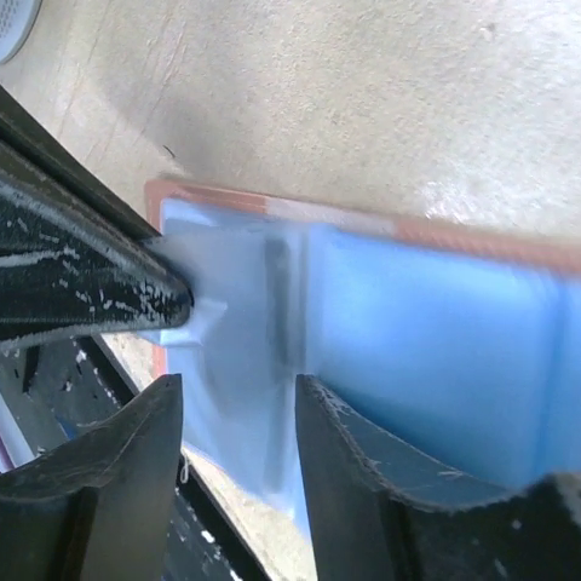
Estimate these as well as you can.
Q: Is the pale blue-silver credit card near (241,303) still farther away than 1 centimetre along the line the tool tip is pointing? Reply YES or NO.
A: YES
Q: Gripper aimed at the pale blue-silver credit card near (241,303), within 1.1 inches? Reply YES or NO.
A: YES
